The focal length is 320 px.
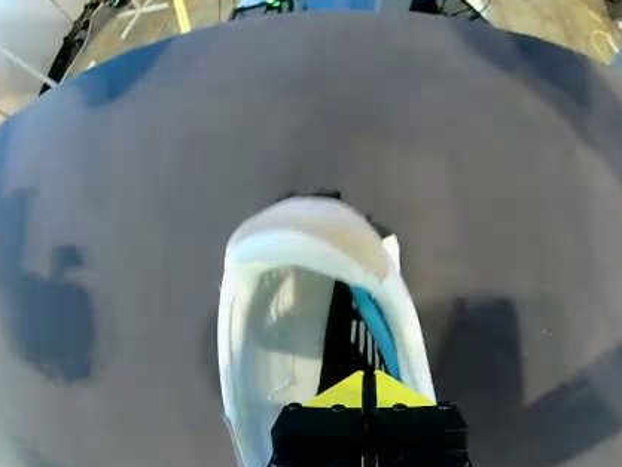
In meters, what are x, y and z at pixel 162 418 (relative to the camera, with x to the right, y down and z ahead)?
(-0.131, 0.147, 0.207)

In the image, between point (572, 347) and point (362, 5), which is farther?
point (362, 5)

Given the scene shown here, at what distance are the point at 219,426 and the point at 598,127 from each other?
1.378 ft

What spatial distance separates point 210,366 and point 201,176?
0.459 ft

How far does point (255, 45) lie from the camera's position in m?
0.243

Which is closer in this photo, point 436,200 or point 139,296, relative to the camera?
point 436,200

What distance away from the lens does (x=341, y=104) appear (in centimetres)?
22.2

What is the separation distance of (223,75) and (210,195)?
0.358 ft

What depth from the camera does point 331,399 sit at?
8.3cm

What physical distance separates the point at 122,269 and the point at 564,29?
6.517 feet

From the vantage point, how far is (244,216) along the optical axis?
219 mm

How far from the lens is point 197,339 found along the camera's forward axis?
8.33 inches

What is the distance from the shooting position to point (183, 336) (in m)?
0.213

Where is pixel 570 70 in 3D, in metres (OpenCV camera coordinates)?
(0.244, -0.172, 0.200)

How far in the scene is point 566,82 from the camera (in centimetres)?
19.9

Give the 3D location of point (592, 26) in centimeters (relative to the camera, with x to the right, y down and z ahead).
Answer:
(155.0, -131.2, 96.6)

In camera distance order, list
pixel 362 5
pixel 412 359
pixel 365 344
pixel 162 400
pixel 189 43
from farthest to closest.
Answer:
1. pixel 362 5
2. pixel 189 43
3. pixel 162 400
4. pixel 365 344
5. pixel 412 359

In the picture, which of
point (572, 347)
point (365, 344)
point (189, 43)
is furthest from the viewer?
point (189, 43)

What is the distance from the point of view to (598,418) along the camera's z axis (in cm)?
15.0

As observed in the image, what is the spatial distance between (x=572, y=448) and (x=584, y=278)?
157 millimetres

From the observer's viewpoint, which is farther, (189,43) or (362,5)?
(362,5)

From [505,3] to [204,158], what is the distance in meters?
1.715

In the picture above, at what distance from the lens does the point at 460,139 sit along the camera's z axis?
206mm
